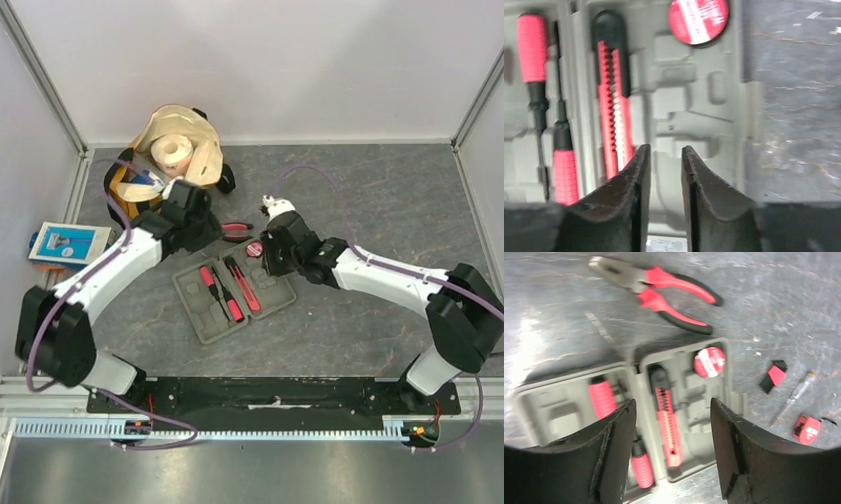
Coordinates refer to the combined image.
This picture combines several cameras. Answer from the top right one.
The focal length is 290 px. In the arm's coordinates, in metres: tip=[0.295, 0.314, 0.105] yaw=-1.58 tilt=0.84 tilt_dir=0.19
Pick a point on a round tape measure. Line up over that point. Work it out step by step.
Round tape measure: pixel (698, 13)
Going straight down, the gripper lands at: (689, 134)
Gap right in the picture ~ 0.010 m
Gap up in the picture ~ 0.089 m
Picture right, in the arm's axes = (cos(yaw), sin(yaw)) = (cos(-1.58), sin(-1.58)) = (-0.009, -1.000)
Picture up, in the arm's axes = (-sin(yaw), cos(yaw)) = (1.000, -0.009)
Move = gap right * picture right + gap up * picture up = 0.010 * (-0.009, -1.000) + 0.089 * (1.000, -0.009) = (0.089, -0.011) m
Target = tip + move = (0.295, 0.314) + (0.089, -0.011) = (0.384, 0.303) m
Length of the move = sqrt(0.089**2 + (-0.011)**2) = 0.090 m
Lined up already (within 0.02 m)? 0.090 >= 0.02, so no
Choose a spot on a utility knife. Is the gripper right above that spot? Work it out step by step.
Utility knife: pixel (611, 103)
Going straight down, the gripper lands at: (689, 134)
Gap right in the picture ~ -0.061 m
Gap up in the picture ~ 0.024 m
Picture right, in the arm's axes = (cos(yaw), sin(yaw)) = (cos(-1.58), sin(-1.58)) = (-0.009, -1.000)
Picture up, in the arm's axes = (-sin(yaw), cos(yaw)) = (1.000, -0.009)
Move = gap right * picture right + gap up * picture up = -0.061 * (-0.009, -1.000) + 0.024 * (1.000, -0.009) = (0.025, 0.061) m
Target = tip + move = (0.295, 0.314) + (0.025, 0.061) = (0.320, 0.375) m
Length of the move = sqrt(0.025**2 + 0.061**2) = 0.066 m
Lined up (within 0.02 m)? 0.066 >= 0.02, so no
